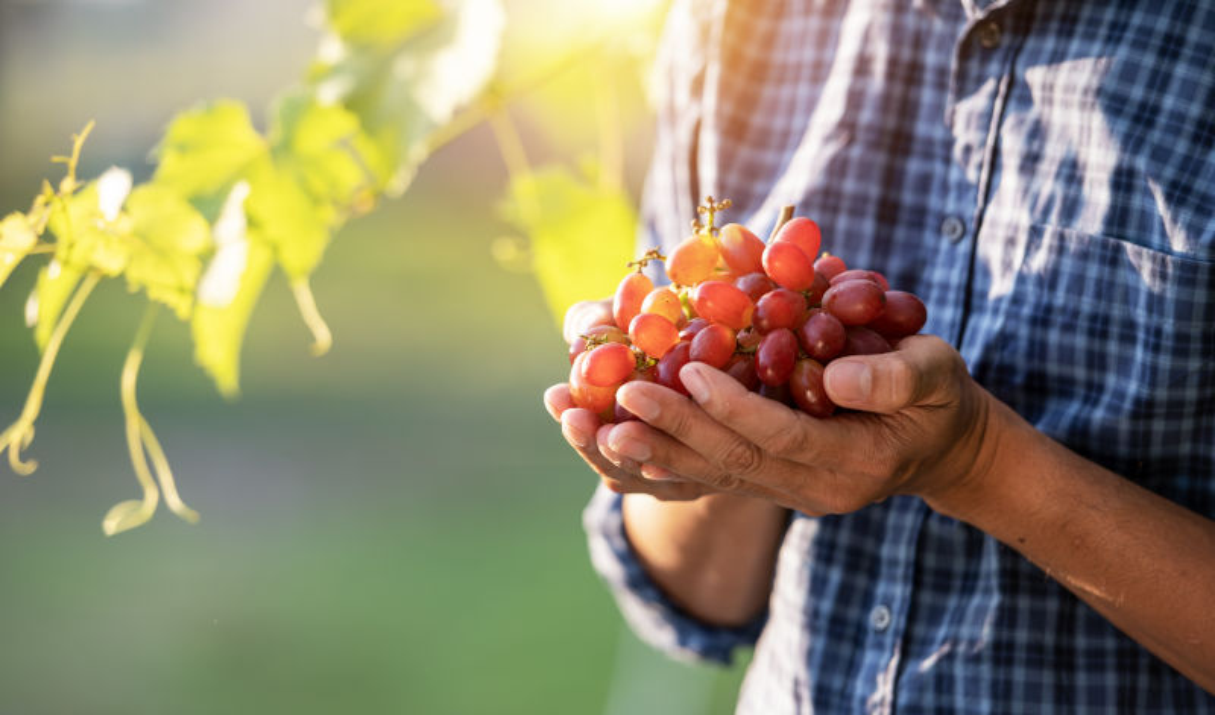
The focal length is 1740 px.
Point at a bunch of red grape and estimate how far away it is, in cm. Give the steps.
Pixel: (740, 318)
Opposite edges: (570, 348), (919, 299)
Span in the image = √((919 - 570)² + (348 - 299)²) = 352 px
Actual span ≈ 15.0 cm
Depth = focal length × actual span / span in the image = 1740 × 15.0 / 352 = 74.1 cm
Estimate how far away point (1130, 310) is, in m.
0.81
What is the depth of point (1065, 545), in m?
0.80
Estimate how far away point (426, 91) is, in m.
0.92
